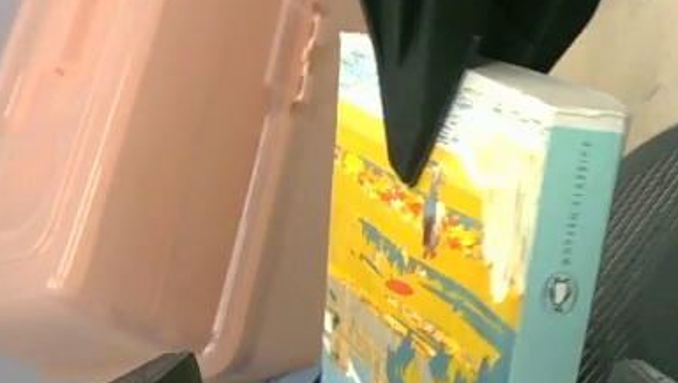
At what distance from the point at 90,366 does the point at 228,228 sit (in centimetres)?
12.8

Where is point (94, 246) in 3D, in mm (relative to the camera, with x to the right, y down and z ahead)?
(-124, 29, 410)

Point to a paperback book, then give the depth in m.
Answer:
(442, 334), 0.245 m

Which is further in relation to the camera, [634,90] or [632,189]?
[634,90]

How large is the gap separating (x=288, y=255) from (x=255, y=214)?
0.120 feet

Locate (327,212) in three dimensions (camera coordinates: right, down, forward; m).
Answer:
(-0.006, 0.015, 0.527)

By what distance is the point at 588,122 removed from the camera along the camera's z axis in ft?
0.615

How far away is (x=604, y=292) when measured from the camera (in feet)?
1.137

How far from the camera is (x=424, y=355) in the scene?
256 mm

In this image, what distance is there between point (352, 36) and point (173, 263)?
0.645ft

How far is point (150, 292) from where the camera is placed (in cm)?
42.5

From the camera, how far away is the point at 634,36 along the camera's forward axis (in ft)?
1.568

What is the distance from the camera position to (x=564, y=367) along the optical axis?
208mm

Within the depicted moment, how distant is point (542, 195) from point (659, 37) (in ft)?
1.064

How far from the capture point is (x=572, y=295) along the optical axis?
0.201 meters

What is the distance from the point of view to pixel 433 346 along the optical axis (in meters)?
0.250

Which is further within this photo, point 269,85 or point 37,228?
point 269,85

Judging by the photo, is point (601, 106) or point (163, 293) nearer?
point (601, 106)
